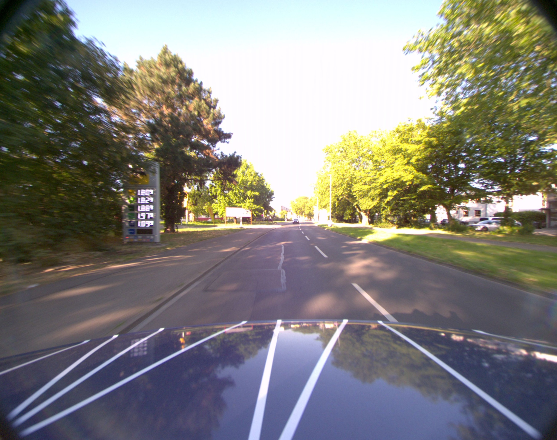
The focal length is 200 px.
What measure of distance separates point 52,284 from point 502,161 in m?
28.5

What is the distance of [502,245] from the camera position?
9470 mm

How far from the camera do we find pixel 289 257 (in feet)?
27.0

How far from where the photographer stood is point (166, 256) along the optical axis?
7.91 m

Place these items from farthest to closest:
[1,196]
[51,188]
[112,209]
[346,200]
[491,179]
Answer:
[346,200] → [491,179] → [112,209] → [51,188] → [1,196]

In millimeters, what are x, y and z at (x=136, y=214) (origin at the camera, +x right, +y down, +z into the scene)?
(-7033, -383, 9600)

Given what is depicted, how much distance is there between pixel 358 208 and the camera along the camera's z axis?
46.7m

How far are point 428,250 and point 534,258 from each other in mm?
2830

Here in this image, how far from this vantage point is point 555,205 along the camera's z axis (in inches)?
1079

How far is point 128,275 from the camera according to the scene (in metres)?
5.51

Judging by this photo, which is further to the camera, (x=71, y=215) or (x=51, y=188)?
(x=71, y=215)

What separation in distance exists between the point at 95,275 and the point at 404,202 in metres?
34.3

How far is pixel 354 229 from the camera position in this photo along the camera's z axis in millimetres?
19568

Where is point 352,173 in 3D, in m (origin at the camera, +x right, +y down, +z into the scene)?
(12.67, -8.48, 33.88)

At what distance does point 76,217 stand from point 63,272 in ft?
8.12

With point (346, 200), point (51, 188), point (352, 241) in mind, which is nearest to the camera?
point (51, 188)

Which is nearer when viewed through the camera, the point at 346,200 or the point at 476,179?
the point at 476,179

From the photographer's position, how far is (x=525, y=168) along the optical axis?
55.7ft

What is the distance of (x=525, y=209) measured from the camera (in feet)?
103

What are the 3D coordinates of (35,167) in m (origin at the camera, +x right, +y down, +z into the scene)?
(-6.99, -1.55, 5.61)

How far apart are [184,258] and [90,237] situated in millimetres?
3776

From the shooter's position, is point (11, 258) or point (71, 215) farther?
point (71, 215)

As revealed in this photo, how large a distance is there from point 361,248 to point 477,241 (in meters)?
7.22
